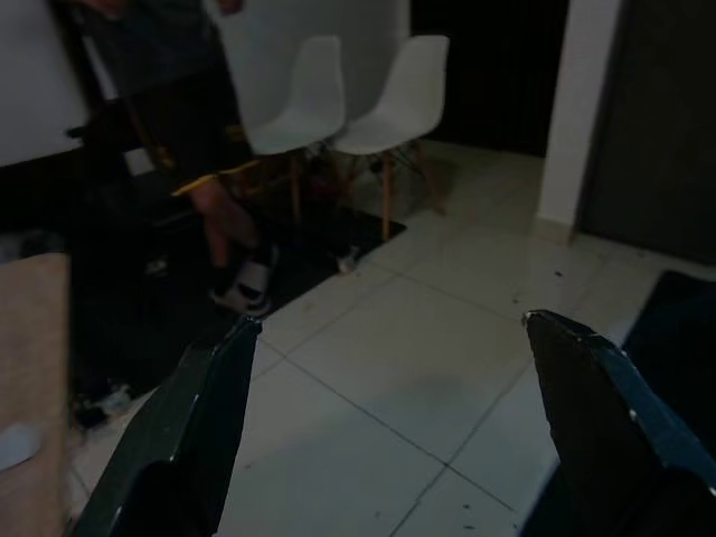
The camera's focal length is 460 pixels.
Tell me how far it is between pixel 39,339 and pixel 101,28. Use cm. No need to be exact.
104
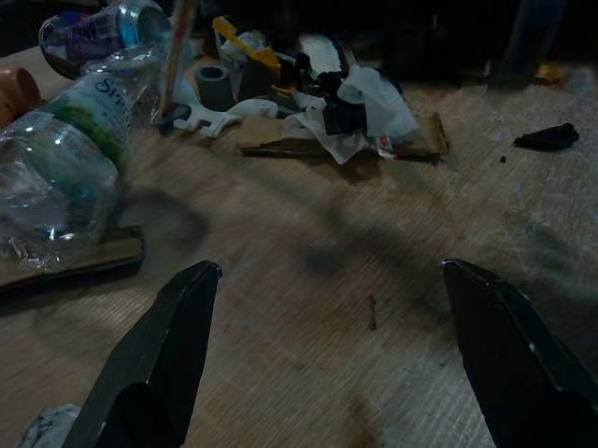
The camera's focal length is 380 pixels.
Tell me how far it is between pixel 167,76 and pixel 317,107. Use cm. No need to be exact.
12
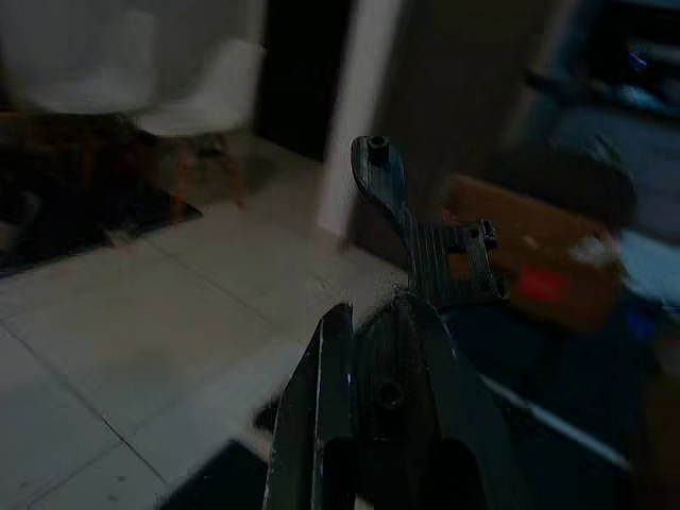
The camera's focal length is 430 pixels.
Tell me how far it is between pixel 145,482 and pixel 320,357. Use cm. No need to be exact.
105
